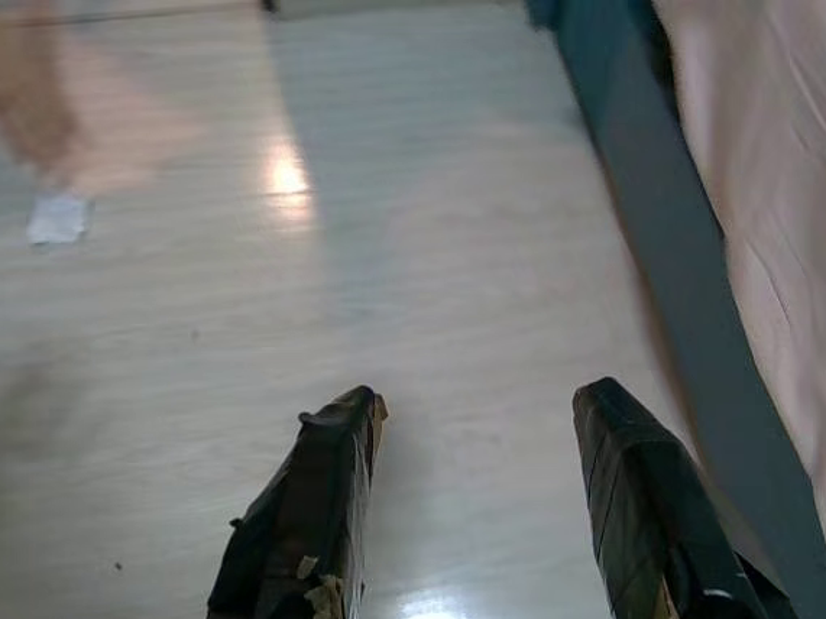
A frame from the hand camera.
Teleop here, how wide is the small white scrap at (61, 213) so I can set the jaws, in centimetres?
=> 8.1
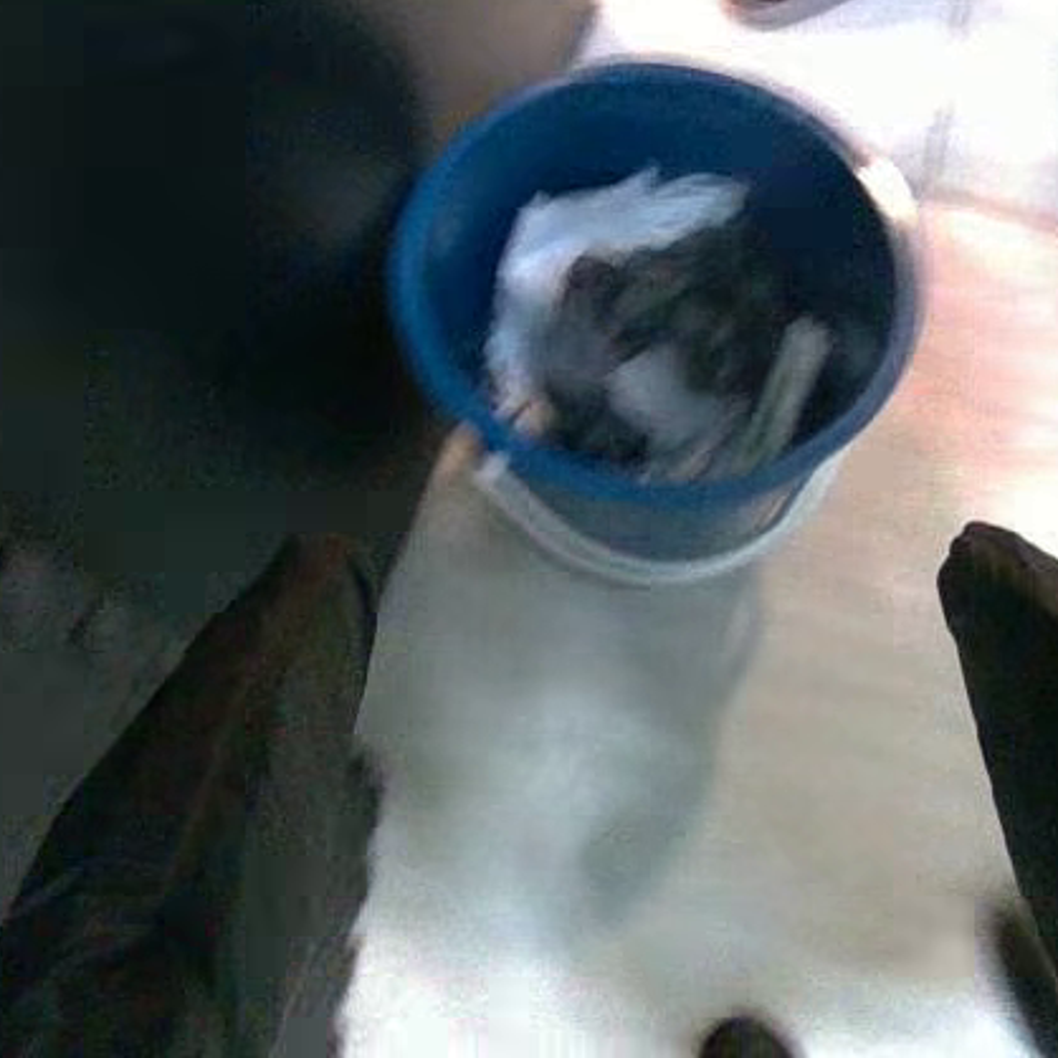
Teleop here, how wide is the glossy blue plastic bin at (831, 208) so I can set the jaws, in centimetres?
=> 26.8
